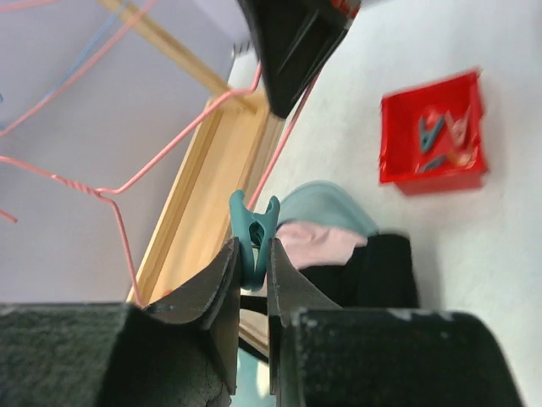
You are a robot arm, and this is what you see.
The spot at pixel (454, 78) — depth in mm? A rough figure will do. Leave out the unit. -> 457
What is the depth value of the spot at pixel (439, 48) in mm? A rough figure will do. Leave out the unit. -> 543
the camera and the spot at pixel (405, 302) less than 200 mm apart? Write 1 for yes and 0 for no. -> 0
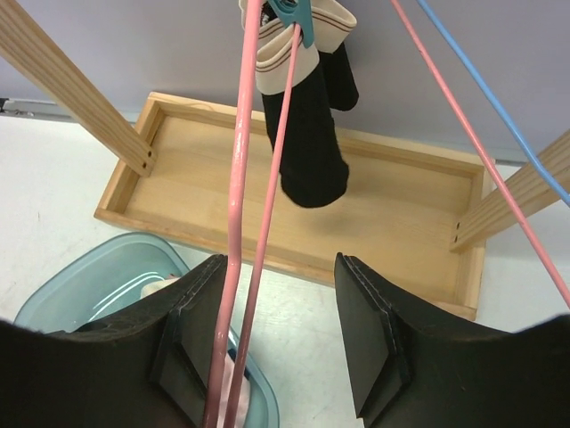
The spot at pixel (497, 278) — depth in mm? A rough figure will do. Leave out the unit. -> 505
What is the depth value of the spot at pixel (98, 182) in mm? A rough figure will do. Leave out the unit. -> 618
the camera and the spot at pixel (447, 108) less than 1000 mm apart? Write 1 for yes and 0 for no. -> 1
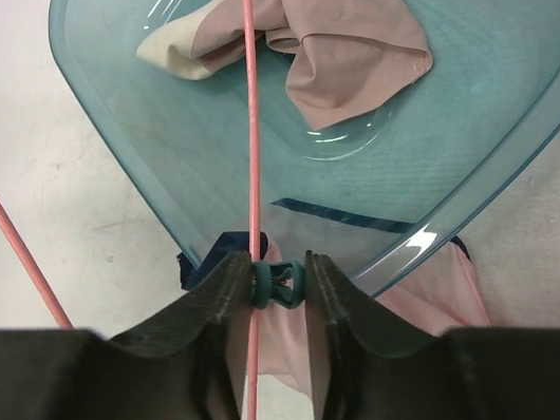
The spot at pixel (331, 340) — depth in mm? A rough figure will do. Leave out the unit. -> 86
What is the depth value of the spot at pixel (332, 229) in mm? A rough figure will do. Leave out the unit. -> 296
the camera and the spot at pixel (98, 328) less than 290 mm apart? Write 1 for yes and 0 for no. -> 0
